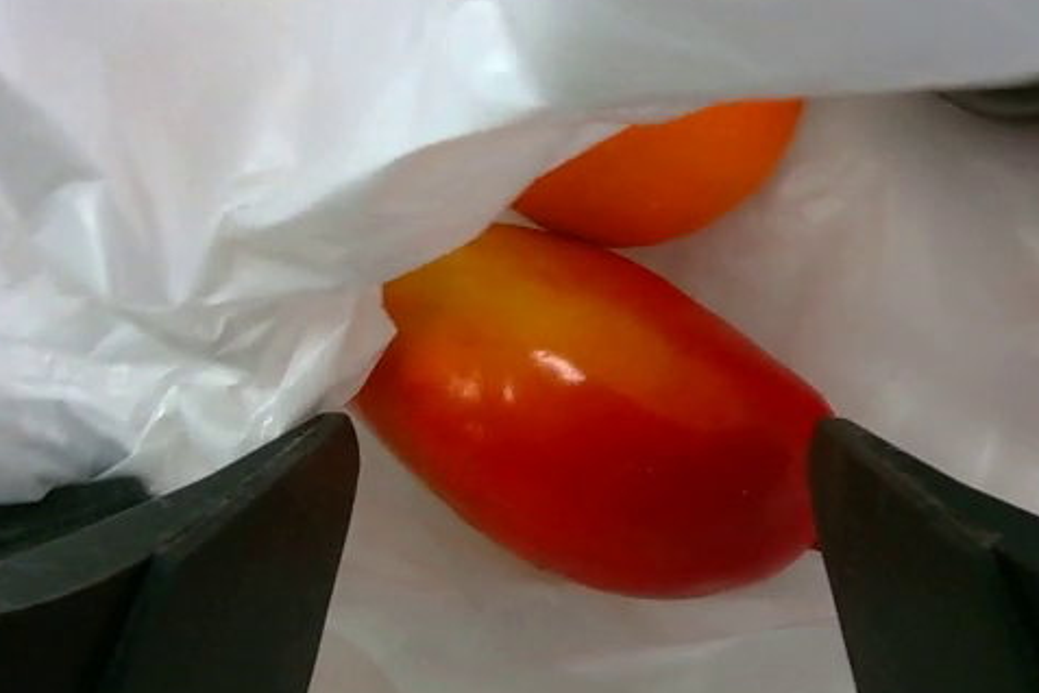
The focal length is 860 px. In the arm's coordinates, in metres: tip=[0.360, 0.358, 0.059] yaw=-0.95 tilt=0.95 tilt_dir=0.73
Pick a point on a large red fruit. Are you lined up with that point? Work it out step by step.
Large red fruit: at (578, 408)
Where the gripper would land if lowered straight down: (580, 431)
Gap right in the image ≈ 0.000 m
Gap up in the image ≈ 0.004 m
Image right, in the arm's axes = (cos(yaw), sin(yaw)) = (cos(-0.95), sin(-0.95)) = (0.582, -0.813)
Image up, in the arm's axes = (-sin(yaw), cos(yaw)) = (0.813, 0.582)
Move = gap right × image right + gap up × image up = 0.000 × (0.582, -0.813) + 0.004 × (0.813, 0.582) = (0.003, 0.002) m
New position = tip + move = (0.360, 0.358) + (0.003, 0.002) = (0.363, 0.360) m
Distance to move = √(0.003² + 0.002²) = 0.004 m
Lined up (within 0.02 m)? 0.004 < 0.02, so yes
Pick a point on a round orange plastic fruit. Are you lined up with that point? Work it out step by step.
Round orange plastic fruit: at (656, 184)
Where the gripper would land if lowered straight down: (580, 431)
Gap right in the image ≈ 0.013 m
Gap up in the image ≈ 0.047 m
Image right, in the arm's axes = (cos(yaw), sin(yaw)) = (cos(-0.95), sin(-0.95)) = (0.582, -0.813)
Image up, in the arm's axes = (-sin(yaw), cos(yaw)) = (0.813, 0.582)
Move = gap right × image right + gap up × image up = 0.013 × (0.582, -0.813) + 0.047 × (0.813, 0.582) = (0.046, 0.017) m
New position = tip + move = (0.360, 0.358) + (0.046, 0.017) = (0.406, 0.375) m
Distance to move = √(0.046² + 0.017²) = 0.049 m
Lined up (within 0.02 m)? 0.049 ≥ 0.02, so no
